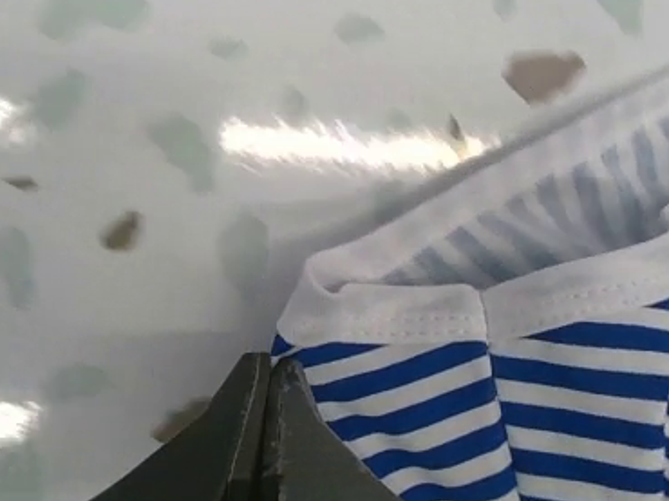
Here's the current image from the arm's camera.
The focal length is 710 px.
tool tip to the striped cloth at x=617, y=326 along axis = 1.5 cm
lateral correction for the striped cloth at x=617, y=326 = right: 7.9 cm
